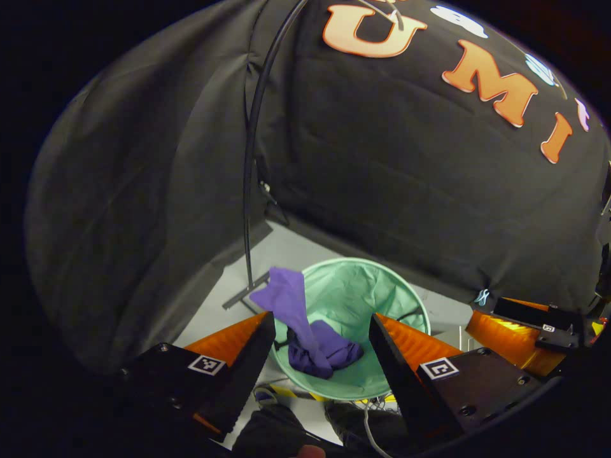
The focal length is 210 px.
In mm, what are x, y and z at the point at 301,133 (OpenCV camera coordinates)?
(-23, -443, 748)

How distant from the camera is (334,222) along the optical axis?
3.192 feet

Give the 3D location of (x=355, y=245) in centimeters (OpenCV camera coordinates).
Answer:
(25.5, 9.8, 101.4)

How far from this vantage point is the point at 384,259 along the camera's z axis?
100.0 cm

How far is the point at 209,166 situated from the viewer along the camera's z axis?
0.666m

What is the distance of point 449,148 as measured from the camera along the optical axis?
0.528 metres

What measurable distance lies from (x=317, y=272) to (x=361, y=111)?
614 mm

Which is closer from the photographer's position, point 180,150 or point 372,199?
point 180,150

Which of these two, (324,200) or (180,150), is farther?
(324,200)

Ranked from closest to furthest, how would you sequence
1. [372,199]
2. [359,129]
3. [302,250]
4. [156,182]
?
[156,182], [359,129], [372,199], [302,250]

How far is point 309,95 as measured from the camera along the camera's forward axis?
606 millimetres

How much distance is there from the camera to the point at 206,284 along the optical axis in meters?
0.808

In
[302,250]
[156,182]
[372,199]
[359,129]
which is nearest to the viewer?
[156,182]

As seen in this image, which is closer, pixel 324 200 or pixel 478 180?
pixel 478 180

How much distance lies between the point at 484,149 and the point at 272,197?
3.337 feet

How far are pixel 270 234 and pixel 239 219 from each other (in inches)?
8.15

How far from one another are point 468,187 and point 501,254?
16.55 inches

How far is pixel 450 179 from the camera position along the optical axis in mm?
601

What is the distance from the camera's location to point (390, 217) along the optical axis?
82.0 centimetres

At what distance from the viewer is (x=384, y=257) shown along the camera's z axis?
0.995 m

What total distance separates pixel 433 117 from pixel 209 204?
89.6cm

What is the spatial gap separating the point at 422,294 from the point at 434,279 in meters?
0.114

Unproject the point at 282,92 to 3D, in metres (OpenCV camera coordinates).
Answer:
(-0.104, -0.592, 0.613)
